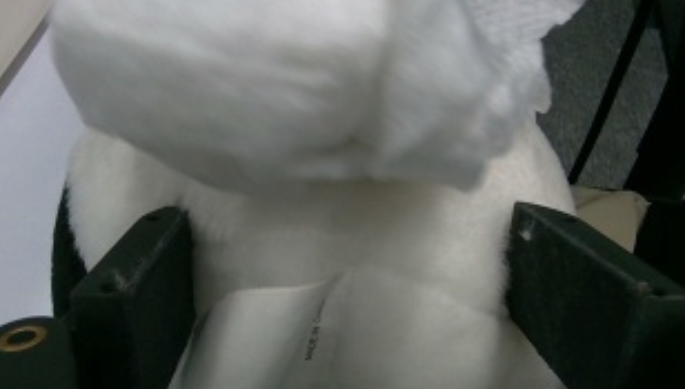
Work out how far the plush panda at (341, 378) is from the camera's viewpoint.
I'd estimate 8.8 cm.
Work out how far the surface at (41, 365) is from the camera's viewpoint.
5.5 cm.
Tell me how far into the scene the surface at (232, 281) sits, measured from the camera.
Approximately 8.4 cm.
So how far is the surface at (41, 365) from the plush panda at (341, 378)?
About 5.0 cm apart.
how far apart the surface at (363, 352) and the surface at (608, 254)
My estimate is 4.3 cm.
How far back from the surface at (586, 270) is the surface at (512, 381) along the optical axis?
by 2.2 cm
